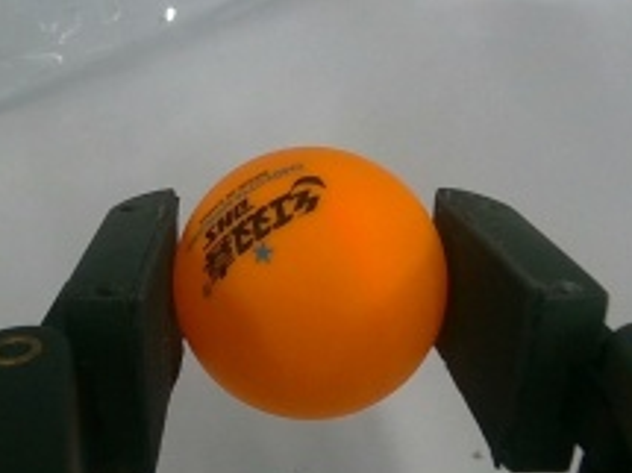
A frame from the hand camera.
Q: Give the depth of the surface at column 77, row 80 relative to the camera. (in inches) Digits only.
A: 7.7
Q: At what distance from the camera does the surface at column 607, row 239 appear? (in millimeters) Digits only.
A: 183
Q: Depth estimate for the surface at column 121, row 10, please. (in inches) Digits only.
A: 7.9
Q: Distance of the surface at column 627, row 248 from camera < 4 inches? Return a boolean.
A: False
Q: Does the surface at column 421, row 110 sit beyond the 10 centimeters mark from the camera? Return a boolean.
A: True
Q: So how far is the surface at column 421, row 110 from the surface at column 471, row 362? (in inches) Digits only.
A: 4.5
